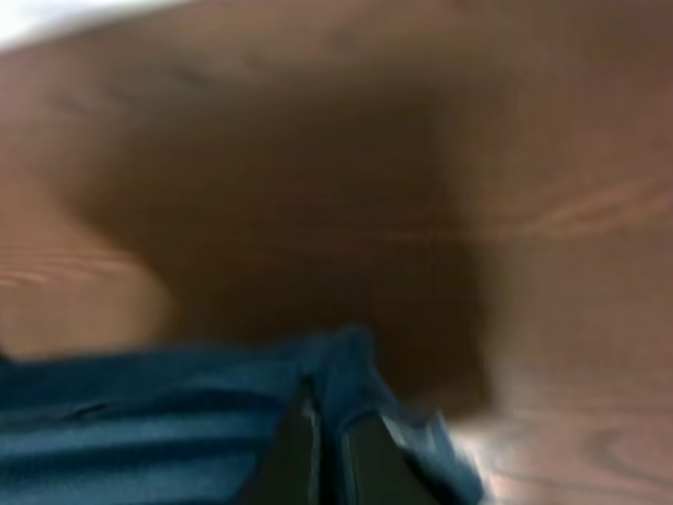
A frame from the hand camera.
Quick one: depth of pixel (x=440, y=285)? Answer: Approximately 46.4 cm.
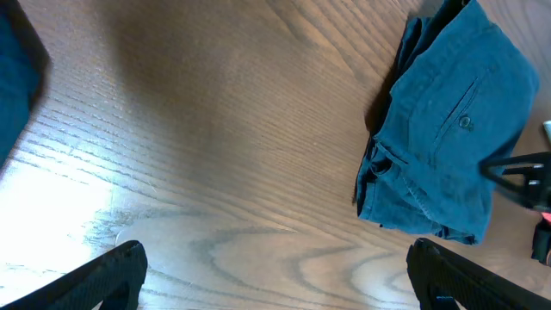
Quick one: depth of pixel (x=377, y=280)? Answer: Approximately 40.7 cm.
